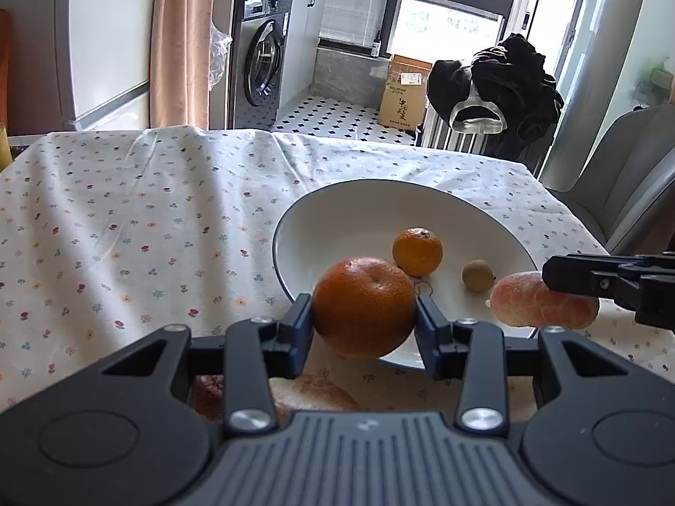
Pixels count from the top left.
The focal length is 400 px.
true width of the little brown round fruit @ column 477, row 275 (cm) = 2.6
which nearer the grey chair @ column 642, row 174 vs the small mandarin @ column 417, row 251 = small mandarin
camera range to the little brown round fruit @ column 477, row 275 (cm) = 31.0
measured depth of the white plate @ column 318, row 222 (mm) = 321
